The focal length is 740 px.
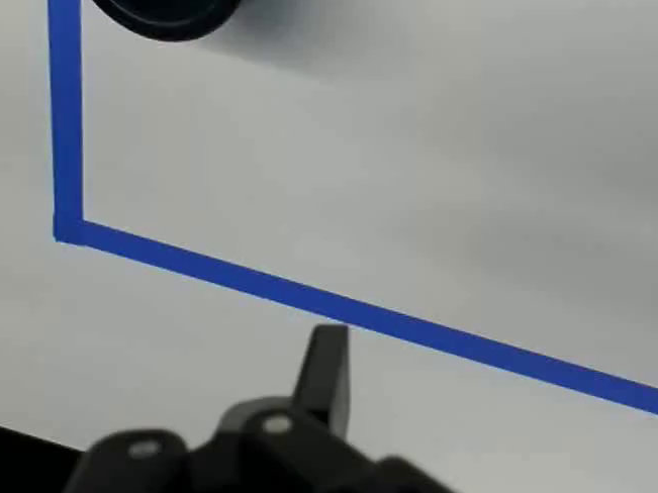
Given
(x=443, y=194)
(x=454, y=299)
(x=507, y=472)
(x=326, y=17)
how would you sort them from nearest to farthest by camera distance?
(x=326, y=17)
(x=443, y=194)
(x=454, y=299)
(x=507, y=472)

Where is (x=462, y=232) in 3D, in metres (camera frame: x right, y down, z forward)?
(0.092, -0.009, 0.506)

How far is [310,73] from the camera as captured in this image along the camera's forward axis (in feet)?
1.589

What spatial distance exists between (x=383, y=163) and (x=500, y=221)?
8.8cm

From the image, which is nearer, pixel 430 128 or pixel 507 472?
pixel 430 128

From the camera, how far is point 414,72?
1.522ft

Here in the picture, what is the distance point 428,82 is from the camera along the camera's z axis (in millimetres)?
464

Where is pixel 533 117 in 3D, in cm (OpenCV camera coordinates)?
(12.7, -8.1, 45.5)

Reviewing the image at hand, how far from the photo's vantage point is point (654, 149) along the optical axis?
17.37 inches

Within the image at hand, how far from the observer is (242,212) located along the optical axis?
1.804 ft

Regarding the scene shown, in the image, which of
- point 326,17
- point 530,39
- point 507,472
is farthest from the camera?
point 507,472

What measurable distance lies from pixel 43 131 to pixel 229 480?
503 mm

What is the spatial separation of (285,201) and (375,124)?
91mm

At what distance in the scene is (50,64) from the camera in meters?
0.535

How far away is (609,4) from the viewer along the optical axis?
412 millimetres

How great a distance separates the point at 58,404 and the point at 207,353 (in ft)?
0.583

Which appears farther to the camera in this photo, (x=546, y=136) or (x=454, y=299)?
(x=454, y=299)

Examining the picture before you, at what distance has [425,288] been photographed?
536 mm

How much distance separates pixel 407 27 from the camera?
17.83 inches

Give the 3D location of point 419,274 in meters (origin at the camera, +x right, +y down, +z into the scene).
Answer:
(0.066, 0.020, 0.531)

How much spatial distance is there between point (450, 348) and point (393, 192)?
0.132m

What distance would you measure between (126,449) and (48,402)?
0.652 meters
